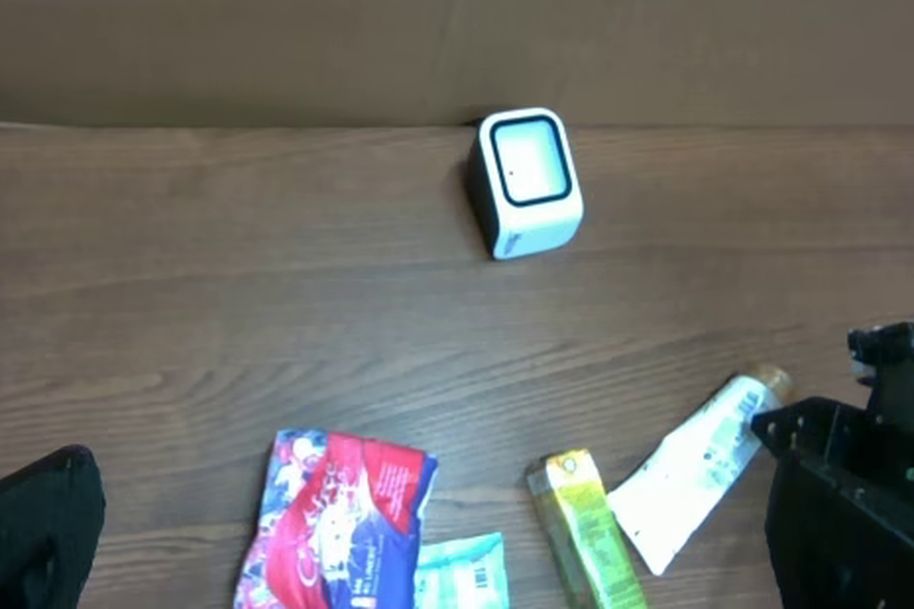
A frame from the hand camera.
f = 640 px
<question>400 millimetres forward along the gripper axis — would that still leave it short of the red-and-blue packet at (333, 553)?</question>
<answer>No.</answer>
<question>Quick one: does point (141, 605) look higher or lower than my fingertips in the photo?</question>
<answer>Lower.</answer>
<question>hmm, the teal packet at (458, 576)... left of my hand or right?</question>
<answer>Right.</answer>
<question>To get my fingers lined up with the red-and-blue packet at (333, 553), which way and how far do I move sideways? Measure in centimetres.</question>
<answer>Left by 6.4 centimetres.</answer>
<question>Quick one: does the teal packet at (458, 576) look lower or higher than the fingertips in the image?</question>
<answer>Lower.</answer>
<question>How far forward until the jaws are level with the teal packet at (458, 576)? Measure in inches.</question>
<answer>10.1 inches.</answer>
